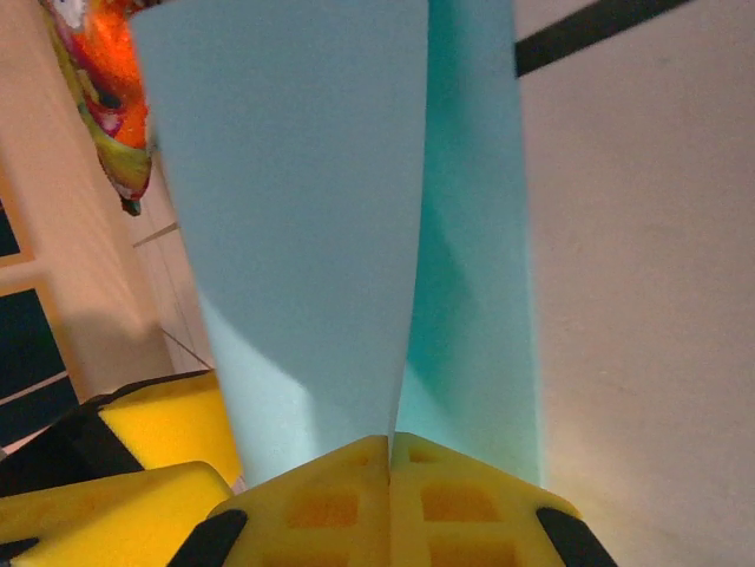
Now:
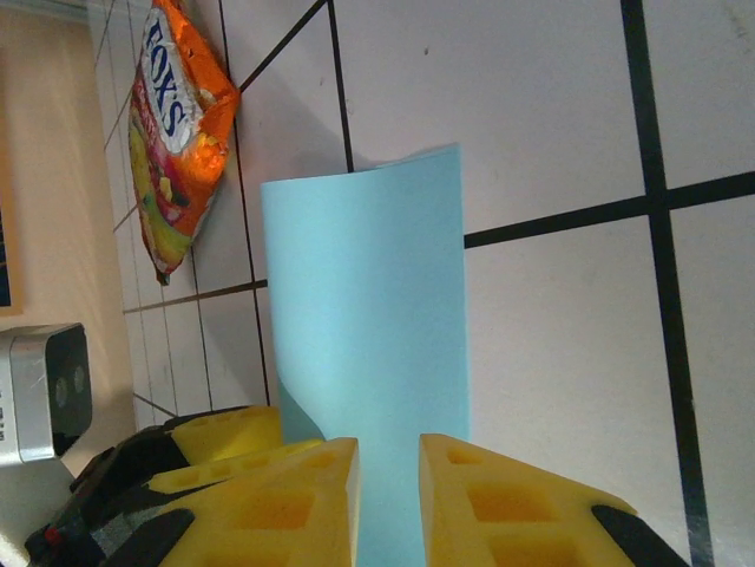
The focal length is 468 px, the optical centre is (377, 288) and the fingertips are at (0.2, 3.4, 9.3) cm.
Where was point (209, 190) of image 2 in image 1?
[137, 79]
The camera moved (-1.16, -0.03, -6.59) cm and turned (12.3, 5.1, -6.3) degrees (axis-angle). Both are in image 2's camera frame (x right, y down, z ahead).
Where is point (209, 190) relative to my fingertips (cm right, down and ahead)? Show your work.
Match in image 1: (137, 79)
Lens distortion: small
Without the rotation = (137, 79) rotated by (-12.3, -5.1, 6.3) degrees = (121, 158)
Parallax in x = 121 - 209 = -88 px
Pixels from centre = 121 - 377 = -256 px
Depth = (focal length * move right - pixels from centre * move ahead) / parallax = (468 * (-1.16) - (-256) * (-6.59)) / (-88) = (-542.88 - 1687.04) / (-88) = -2229.92 / (-88) = 25.3 cm
Right of the camera = (x - centre x) * depth / focal length = (209 - 377) * 25.3 / 468 = -9.1 cm
Down from the camera = (y - centre y) * depth / focal length = (190 - 288) * 25.3 / 468 = -5.3 cm
From the fingertips = (right, down, depth) - fingertips = (-9.1, -5.3, 25.3) - (0.2, 3.4, 9.3) = (-9.3, -8.7, 16.0) cm
Would the fingertips close on that exact spot? no
